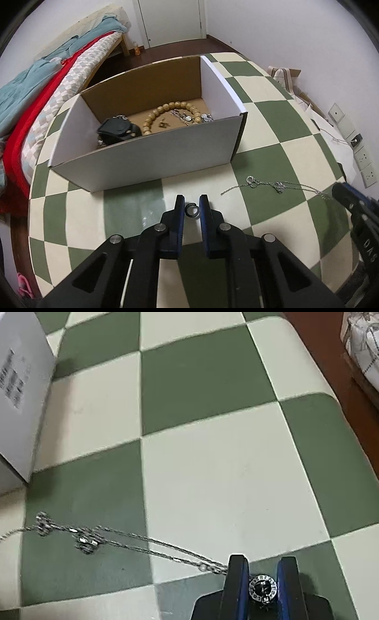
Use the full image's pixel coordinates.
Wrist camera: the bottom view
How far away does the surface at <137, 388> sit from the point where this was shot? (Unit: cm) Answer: about 20.7 cm
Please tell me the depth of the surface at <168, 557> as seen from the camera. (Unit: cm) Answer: about 14.3 cm
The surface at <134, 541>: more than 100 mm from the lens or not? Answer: yes
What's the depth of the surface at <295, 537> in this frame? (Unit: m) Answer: about 0.133 m
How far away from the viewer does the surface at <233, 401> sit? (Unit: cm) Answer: about 18.1 cm
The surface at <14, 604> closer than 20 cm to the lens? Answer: yes
